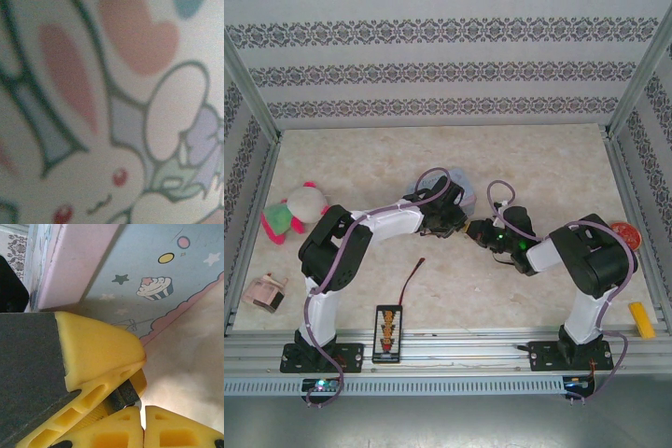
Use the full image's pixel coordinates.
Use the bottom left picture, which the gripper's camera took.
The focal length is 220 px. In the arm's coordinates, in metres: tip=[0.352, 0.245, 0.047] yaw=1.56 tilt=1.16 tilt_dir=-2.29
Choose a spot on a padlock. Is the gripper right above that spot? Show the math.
Padlock: pixel (126, 394)
Spot straight below the gripper: (141, 416)
Error right in the image ≈ -0.008 m
Error up in the image ≈ 0.009 m
Image right, in the arm's axes = (cos(yaw), sin(yaw)) = (cos(1.56), sin(1.56)) = (0.011, 1.000)
Image up, in the arm's axes = (-sin(yaw), cos(yaw)) = (-1.000, 0.011)
Move = error right × image right + error up × image up = -0.008 × (0.011, 1.000) + 0.009 × (-1.000, 0.011) = (-0.009, -0.008) m
New position = tip + move = (0.352, 0.245) + (-0.009, -0.008) = (0.343, 0.237) m
Length of the move = √((-0.009)² + (-0.008)²) = 0.012 m
Lined up (within 0.02 m)? 0.012 < 0.02, so yes
